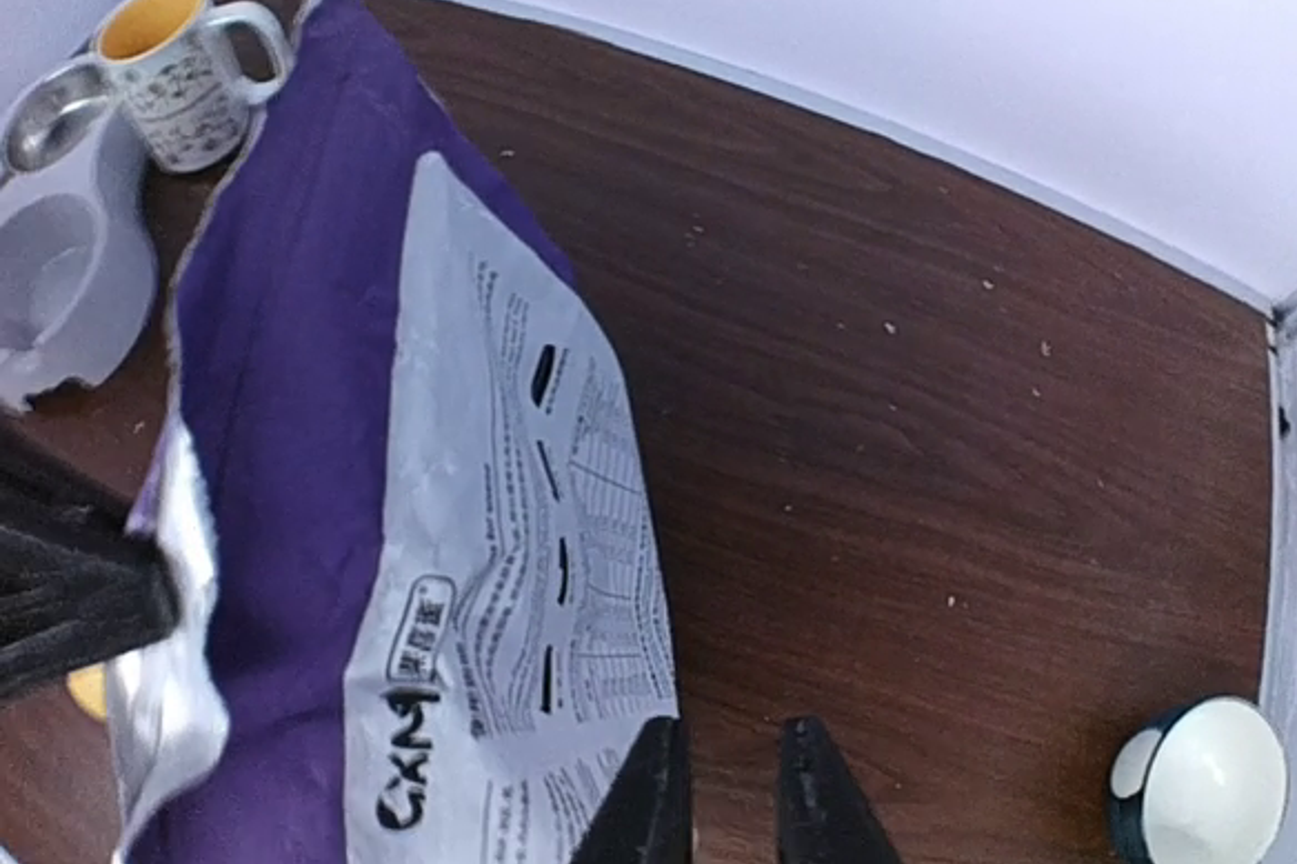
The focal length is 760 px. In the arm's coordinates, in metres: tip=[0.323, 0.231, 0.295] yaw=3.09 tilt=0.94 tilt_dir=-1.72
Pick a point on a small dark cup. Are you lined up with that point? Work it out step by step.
Small dark cup: at (1202, 776)
Where the gripper would land if lowered vertically: (655, 738)
Error right in the picture ≈ 0.294 m
Error up in the picture ≈ -0.054 m
Picture right, in the arm's axes = (cos(yaw), sin(yaw)) = (cos(3.09), sin(3.09)) = (-0.999, 0.052)
Picture up, in the arm's axes = (-sin(yaw), cos(yaw)) = (-0.052, -0.999)
Move = error right · picture right + error up · picture up = 0.294 · (-0.999, 0.052) + (-0.054) · (-0.052, -0.999) = (-0.291, 0.069) m
New position = tip + move = (0.323, 0.231) + (-0.291, 0.069) = (0.032, 0.300) m
Length of the move = √((-0.291)² + 0.069²) = 0.299 m
Lined up (within 0.02 m)? 0.299 ≥ 0.02, so no
